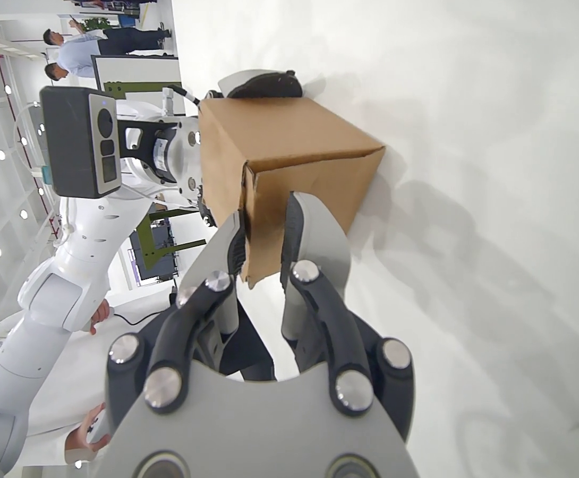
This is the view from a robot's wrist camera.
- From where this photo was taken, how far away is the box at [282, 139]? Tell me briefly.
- The camera is separated from the box at [282, 139] by 5 in.
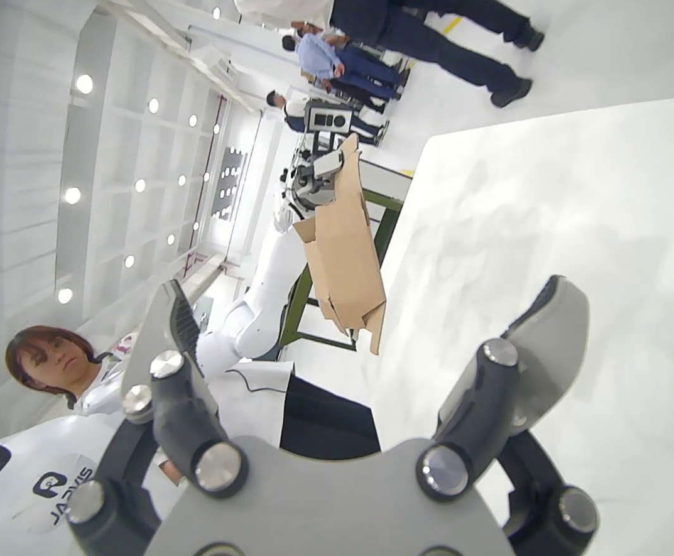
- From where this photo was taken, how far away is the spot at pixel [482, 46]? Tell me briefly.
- The camera is separated from the spot at pixel [482, 46] by 66 in.
